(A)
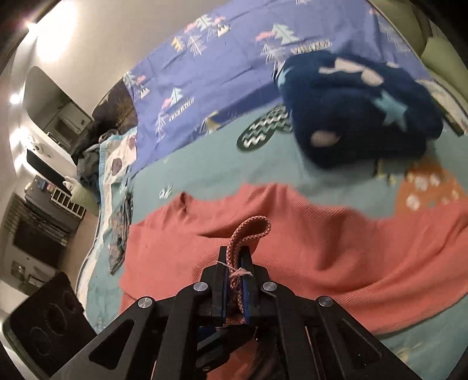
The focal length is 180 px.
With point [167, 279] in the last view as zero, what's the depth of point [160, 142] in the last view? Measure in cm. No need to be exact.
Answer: 47 centimetres
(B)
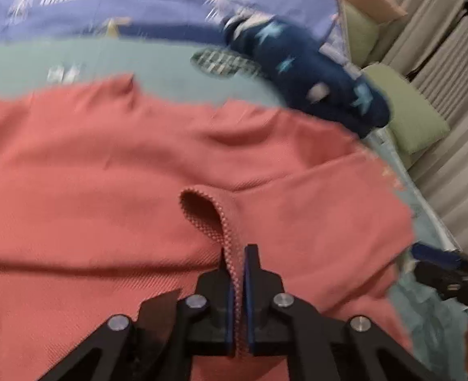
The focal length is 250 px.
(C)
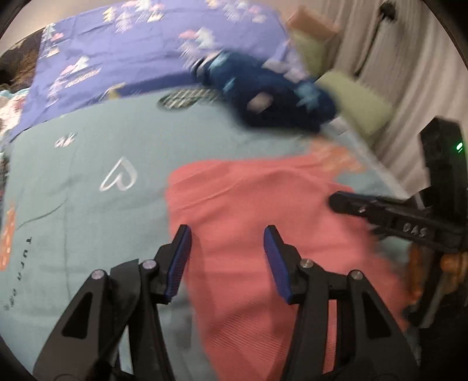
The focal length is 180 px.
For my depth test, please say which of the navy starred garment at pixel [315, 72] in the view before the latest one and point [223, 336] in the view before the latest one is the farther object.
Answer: The navy starred garment at pixel [315, 72] in the view before the latest one
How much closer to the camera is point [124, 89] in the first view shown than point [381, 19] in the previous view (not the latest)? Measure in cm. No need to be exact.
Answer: 18 centimetres
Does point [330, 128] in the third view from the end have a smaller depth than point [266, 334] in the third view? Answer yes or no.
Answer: No
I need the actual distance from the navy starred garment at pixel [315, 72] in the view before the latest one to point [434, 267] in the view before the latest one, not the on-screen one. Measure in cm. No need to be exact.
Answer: 27 centimetres
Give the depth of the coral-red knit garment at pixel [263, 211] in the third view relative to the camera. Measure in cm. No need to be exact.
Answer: 14 centimetres
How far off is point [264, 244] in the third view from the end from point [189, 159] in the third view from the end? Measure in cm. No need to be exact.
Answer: 28 centimetres
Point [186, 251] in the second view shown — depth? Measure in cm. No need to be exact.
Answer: 14 centimetres
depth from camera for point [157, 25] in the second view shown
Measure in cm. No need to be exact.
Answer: 47 centimetres
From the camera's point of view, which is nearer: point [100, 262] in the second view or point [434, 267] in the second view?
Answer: Point [100, 262] in the second view
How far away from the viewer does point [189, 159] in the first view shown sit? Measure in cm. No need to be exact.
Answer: 39 centimetres
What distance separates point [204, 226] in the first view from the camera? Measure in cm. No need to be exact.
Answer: 24 centimetres
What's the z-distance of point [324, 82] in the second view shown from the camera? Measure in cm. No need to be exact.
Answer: 29 centimetres
